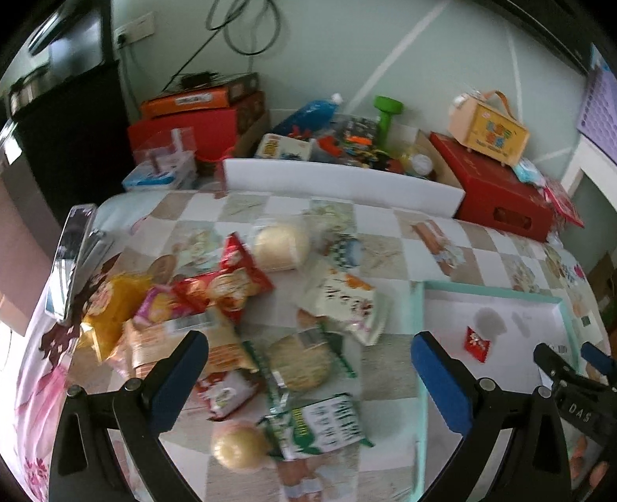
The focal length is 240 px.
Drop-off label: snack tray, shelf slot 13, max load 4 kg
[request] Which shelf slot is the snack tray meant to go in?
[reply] Slot 13
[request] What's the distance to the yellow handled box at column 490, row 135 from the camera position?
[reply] 42.8 centimeters
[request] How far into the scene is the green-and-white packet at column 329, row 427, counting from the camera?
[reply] 14.2 centimeters
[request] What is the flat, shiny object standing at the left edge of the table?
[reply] A smartphone
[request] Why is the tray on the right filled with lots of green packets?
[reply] It isn't; the tray holds just one small red packet.
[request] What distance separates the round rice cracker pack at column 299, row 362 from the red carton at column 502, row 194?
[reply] 51.5 centimeters
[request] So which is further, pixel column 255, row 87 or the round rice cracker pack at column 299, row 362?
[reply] pixel column 255, row 87
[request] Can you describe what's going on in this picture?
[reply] Black grippers hover over a table with a checkered cloth, where packaged snacks lie beside a shallow white tray holding a small red packet, with boxes and clutter behind.
